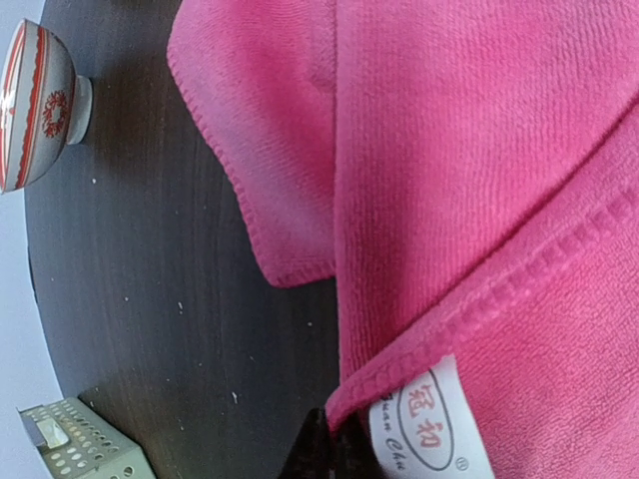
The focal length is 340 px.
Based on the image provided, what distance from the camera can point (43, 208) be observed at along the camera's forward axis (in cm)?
25.9

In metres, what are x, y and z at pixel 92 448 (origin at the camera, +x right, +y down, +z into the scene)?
(-0.195, 0.165, 0.197)

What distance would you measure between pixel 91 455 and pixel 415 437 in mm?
272

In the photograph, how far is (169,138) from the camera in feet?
0.427

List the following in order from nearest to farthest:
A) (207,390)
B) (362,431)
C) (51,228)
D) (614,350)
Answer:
(614,350)
(362,431)
(207,390)
(51,228)

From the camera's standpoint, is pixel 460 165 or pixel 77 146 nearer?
pixel 460 165

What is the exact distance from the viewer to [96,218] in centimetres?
18.0

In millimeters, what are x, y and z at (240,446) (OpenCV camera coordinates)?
(-43, 96, 141)

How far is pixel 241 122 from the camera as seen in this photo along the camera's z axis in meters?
0.091

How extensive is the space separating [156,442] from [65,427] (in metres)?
0.130

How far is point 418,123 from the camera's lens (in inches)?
2.48

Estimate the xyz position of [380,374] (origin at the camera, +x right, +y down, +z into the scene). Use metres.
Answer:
(0.012, 0.028, 0.072)

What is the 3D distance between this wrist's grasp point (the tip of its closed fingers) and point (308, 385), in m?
0.021

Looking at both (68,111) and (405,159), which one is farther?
(68,111)

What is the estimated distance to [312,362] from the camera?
0.109 meters

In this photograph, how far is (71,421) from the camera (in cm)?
23.7

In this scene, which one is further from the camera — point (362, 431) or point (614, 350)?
point (362, 431)

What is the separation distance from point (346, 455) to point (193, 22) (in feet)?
0.433

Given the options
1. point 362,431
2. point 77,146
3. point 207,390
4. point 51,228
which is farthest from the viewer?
point 51,228

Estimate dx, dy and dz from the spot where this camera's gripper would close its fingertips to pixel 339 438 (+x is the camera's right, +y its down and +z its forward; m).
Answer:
(0.002, -0.005, -0.016)

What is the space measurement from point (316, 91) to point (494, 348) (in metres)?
0.080

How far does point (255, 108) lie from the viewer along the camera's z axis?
0.088m

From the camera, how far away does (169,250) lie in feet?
0.461

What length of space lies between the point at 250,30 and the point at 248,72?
0.047ft

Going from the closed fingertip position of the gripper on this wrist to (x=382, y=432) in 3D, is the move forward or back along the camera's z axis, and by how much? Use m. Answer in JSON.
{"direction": "back", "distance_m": 0.025}

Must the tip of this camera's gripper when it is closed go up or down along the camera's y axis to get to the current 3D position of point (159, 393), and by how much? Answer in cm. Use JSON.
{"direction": "down", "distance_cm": 3.4}

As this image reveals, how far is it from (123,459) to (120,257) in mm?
169
